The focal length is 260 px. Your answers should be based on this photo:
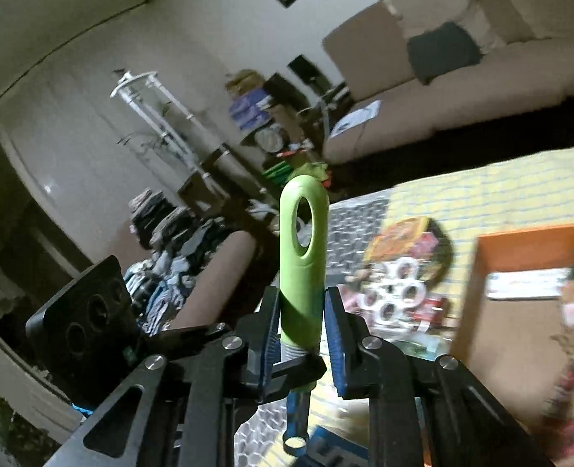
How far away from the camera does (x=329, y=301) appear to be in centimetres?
11.7

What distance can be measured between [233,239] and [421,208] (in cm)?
94.8

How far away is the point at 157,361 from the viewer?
7.0cm

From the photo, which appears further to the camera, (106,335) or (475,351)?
(475,351)

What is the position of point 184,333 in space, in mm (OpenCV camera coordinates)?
(-81, 78, 178)

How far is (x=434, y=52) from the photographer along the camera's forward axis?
85.8 centimetres

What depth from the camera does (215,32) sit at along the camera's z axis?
5.627ft

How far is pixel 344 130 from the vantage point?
4.045 feet

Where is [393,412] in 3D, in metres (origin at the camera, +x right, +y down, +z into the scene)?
(0.028, 0.049, 0.053)

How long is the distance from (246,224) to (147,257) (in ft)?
2.418

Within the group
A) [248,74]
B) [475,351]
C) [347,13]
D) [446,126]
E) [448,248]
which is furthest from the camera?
[248,74]

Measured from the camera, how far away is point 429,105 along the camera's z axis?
84.3 centimetres

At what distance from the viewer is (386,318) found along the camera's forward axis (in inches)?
14.01

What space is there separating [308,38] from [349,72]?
1.493 feet

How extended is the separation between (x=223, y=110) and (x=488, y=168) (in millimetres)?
2052

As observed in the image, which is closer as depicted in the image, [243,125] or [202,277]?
[202,277]

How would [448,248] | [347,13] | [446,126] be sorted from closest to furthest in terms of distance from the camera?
[448,248] → [446,126] → [347,13]

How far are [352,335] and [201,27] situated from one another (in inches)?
104.76

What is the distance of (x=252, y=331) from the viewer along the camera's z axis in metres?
0.093

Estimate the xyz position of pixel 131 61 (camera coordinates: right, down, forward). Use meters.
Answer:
(-1.317, -1.400, 1.466)

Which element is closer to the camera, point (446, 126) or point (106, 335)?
point (106, 335)

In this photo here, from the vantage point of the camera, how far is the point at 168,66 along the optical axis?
1.677 metres

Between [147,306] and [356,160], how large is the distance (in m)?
1.262
